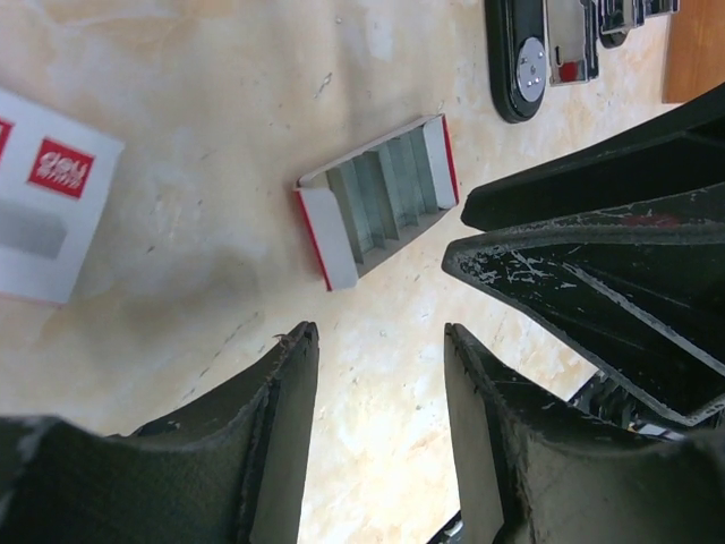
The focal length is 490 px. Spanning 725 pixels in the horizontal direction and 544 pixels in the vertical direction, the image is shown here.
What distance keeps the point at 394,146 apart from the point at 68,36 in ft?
0.337

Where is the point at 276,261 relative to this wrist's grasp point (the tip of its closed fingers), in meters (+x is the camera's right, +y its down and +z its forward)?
(-0.033, -0.023, 0.010)

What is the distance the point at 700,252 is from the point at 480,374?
0.058 m

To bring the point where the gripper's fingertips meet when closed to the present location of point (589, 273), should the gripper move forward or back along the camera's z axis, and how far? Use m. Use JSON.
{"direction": "back", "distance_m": 0.025}

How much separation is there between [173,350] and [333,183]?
0.236 ft

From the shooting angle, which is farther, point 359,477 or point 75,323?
point 359,477

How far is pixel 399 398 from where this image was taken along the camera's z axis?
21.7cm

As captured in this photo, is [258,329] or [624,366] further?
[258,329]

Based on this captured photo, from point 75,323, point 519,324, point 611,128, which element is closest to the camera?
point 75,323

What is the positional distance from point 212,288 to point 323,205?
1.63 inches

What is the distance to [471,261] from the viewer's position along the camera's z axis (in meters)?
0.140

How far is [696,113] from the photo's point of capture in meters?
0.120

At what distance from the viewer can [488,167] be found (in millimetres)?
234

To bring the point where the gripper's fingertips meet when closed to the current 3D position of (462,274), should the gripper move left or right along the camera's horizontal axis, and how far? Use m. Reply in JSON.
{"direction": "right", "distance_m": 0.024}

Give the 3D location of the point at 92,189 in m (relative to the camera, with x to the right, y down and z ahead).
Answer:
(-0.059, -0.018, 0.108)

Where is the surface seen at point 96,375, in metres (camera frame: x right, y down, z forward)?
(-0.068, 0.026, 0.126)

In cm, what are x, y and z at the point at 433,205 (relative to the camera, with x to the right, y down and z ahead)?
(2.9, -2.7, 19.7)

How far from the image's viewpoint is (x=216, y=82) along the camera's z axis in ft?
0.440

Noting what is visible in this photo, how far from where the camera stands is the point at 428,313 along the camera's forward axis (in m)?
0.222

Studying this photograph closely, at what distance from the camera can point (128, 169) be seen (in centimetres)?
12.3

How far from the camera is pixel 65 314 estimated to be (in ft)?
0.390

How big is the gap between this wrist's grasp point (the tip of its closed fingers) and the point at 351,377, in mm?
51

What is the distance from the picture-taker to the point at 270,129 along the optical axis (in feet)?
0.487

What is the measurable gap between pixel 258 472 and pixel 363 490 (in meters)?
0.149

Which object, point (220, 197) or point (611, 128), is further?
point (611, 128)

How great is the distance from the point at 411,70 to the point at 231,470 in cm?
16.3

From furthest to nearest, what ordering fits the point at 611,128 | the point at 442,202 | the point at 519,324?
the point at 611,128 → the point at 519,324 → the point at 442,202
